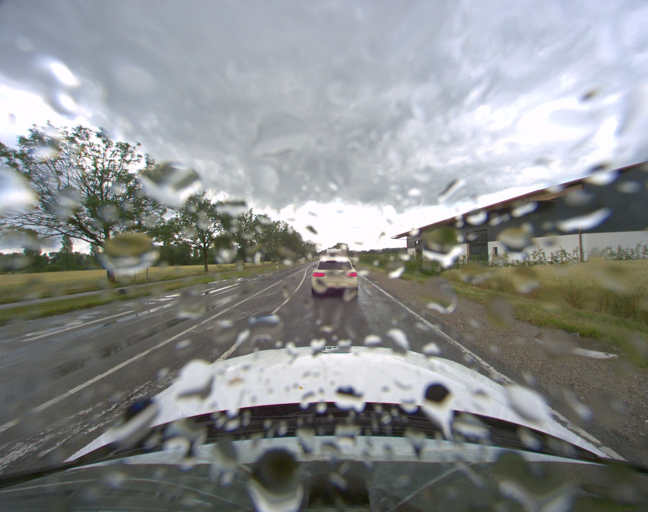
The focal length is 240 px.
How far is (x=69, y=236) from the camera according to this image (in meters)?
17.7

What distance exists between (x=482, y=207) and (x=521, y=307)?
28135 millimetres

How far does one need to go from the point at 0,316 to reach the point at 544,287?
19212 millimetres

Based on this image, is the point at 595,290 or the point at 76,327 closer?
the point at 76,327

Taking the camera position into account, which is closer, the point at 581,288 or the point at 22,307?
the point at 581,288

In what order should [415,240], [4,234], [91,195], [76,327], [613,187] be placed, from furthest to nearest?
1. [415,240]
2. [613,187]
3. [91,195]
4. [4,234]
5. [76,327]

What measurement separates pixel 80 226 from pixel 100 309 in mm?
13385

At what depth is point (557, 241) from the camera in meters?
26.1

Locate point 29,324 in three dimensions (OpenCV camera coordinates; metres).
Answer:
(-8.85, 2.03, 7.17)

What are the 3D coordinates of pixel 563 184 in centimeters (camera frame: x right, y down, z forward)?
(2138, -631, 2204)

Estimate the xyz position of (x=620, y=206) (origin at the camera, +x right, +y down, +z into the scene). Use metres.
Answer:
(27.69, -4.50, 22.97)

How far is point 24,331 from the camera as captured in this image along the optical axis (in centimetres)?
616

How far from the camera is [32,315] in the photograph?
836 cm

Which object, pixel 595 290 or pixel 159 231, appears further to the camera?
pixel 159 231

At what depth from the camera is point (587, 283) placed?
23.4 ft

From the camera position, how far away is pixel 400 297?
8.95m

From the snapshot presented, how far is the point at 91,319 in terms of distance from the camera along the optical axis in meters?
7.08

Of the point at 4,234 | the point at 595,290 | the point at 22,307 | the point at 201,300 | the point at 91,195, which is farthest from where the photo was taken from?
the point at 91,195

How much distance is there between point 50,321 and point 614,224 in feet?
128

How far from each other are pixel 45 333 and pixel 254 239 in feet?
142

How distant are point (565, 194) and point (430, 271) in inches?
647

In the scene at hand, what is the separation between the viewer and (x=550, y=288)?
838 centimetres

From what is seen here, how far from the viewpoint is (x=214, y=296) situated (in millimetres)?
10323
